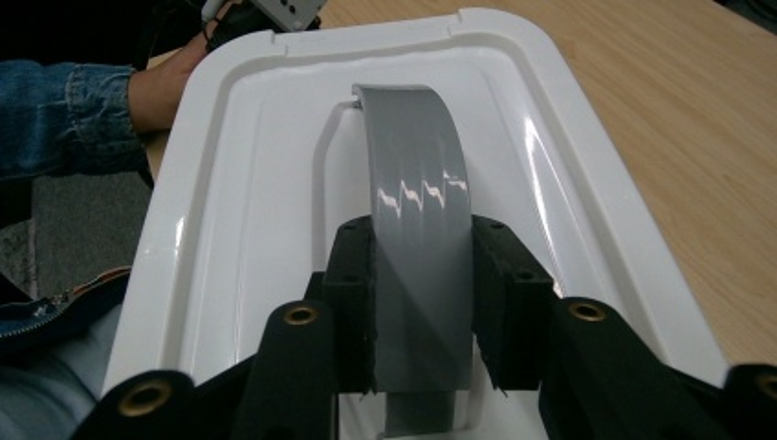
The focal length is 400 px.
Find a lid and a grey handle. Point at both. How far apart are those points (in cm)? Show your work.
Lid: pixel (255, 184), depth ≈ 21.6 cm
Grey handle: pixel (413, 156), depth ≈ 11.3 cm
Difference in the image plane ≈ 7.9 cm
Depth difference = 21.6 - 11.3 = 10.3 cm
Distance = √(difference in the image plane² + depth difference²) = √(7.9² + 10.3²) = 13.0 cm
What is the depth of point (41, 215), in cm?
109.6
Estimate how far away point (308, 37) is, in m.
0.26
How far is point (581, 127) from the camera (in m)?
0.20
